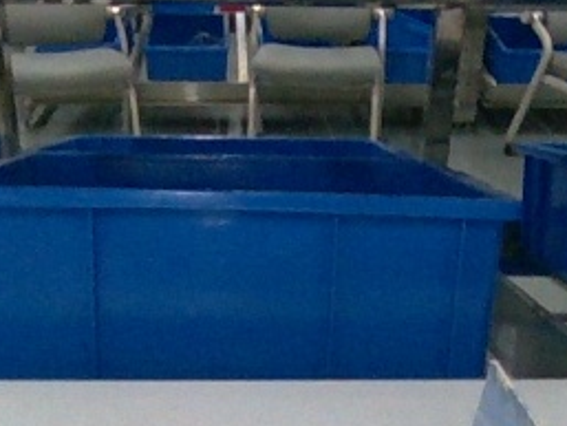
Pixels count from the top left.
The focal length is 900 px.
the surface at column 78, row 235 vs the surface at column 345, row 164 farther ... the surface at column 345, row 164
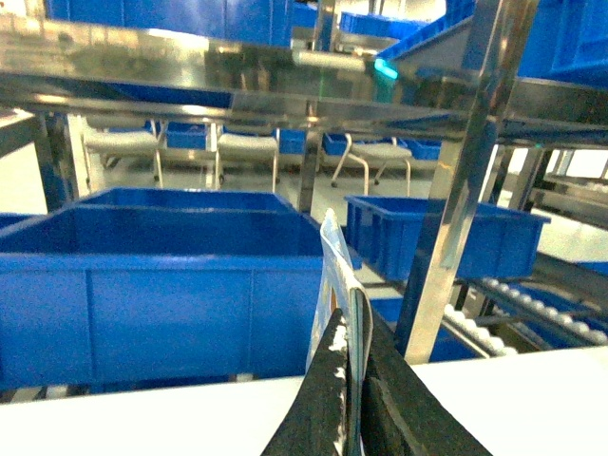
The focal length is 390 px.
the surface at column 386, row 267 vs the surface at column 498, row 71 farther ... the surface at column 386, row 267
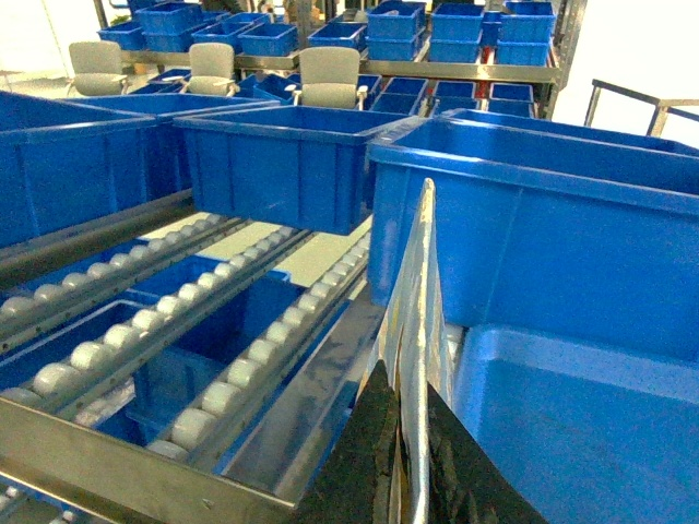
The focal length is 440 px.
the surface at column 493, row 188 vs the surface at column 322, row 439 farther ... the surface at column 493, row 188
